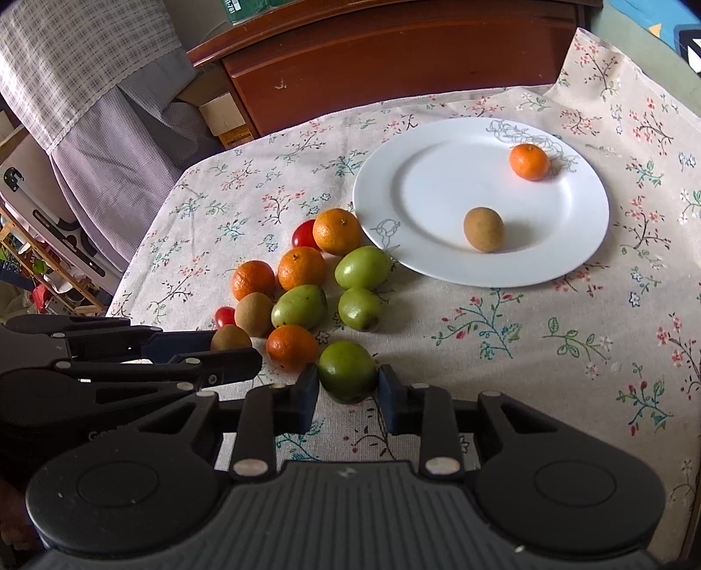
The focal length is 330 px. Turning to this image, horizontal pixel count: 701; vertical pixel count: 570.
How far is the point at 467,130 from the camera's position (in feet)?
0.866

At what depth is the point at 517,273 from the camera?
175mm

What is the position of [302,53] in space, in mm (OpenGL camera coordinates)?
(-52, 275, -293)

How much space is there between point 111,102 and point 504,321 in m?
0.639

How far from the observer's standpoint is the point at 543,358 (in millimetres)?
150

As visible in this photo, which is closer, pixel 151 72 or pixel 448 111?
pixel 448 111

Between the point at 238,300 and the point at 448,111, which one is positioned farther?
the point at 448,111

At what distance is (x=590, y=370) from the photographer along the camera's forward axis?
0.446ft

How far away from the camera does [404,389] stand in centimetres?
10.5

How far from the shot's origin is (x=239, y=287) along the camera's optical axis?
0.216 meters

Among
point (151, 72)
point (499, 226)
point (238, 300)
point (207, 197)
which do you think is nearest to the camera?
point (499, 226)

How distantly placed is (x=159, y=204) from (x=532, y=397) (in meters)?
0.657

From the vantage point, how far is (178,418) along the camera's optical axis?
76 millimetres

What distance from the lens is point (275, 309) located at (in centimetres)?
19.5

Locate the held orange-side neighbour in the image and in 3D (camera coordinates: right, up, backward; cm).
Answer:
(292, 348), at (-3.0, -2.9, -17.5)

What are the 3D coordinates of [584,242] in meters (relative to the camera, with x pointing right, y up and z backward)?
(0.158, 0.036, -0.174)

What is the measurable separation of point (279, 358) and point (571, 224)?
213 mm

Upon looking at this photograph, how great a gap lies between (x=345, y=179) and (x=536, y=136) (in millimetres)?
187
